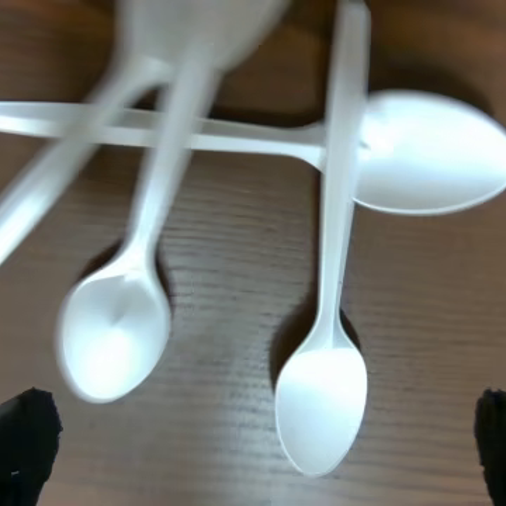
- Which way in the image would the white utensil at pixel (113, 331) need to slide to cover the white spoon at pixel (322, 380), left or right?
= right
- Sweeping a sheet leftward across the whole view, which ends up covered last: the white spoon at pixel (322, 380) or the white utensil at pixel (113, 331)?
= the white utensil
